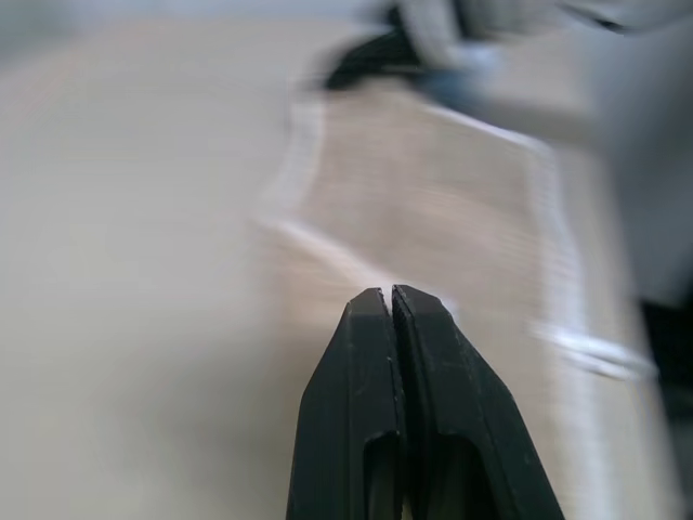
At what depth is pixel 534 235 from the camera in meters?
0.275

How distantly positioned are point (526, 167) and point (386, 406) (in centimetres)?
31.9

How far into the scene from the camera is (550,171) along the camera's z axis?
33.0 cm

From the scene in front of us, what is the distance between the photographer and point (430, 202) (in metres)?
0.310

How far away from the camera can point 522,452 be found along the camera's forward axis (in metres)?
0.058

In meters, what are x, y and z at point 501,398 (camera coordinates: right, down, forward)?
(0.023, 0.021, 0.065)

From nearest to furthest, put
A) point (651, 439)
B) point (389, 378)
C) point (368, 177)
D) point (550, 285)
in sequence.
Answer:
point (389, 378)
point (651, 439)
point (550, 285)
point (368, 177)

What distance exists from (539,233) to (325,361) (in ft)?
0.804

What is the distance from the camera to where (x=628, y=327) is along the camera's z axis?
0.226m

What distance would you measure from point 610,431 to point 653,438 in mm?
21

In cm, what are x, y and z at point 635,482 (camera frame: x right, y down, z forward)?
(11.6, 8.9, 17.1)

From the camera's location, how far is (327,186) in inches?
13.14

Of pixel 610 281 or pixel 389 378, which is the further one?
pixel 610 281

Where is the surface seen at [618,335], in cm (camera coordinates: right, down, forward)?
(14.2, 3.9, 22.2)

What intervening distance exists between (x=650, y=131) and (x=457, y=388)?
1.029 metres

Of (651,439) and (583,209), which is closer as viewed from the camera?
(651,439)

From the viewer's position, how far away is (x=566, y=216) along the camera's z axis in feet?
0.955

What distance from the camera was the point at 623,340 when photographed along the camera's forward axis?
0.722ft

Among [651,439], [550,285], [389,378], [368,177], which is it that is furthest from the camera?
[368,177]

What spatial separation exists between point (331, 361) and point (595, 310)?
215mm

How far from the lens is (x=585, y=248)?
10.61 inches

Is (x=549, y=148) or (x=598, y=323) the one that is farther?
(x=549, y=148)

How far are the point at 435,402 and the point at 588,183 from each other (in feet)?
1.040
